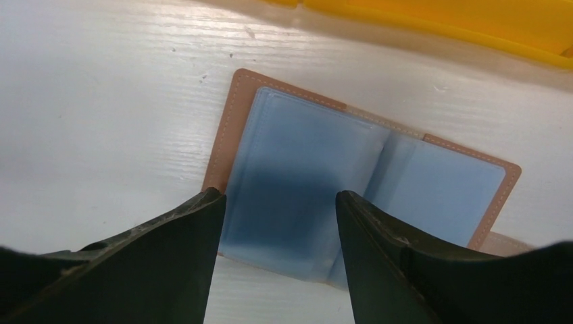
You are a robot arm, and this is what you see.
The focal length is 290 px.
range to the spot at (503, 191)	0.16 m.
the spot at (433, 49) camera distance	0.14 m.
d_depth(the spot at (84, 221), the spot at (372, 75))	0.02 m.
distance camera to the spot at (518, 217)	0.17 m.
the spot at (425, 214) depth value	0.16 m.
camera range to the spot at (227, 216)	0.16 m.
